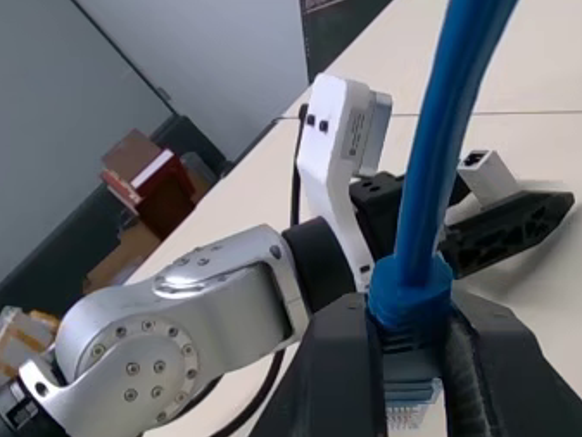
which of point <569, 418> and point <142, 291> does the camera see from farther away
Point <142, 291>

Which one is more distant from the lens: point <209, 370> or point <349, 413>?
Point <209, 370>

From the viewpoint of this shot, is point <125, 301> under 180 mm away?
Nope

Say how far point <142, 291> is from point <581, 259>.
~191 mm

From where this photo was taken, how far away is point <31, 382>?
~284 mm

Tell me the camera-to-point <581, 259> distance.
~292 mm

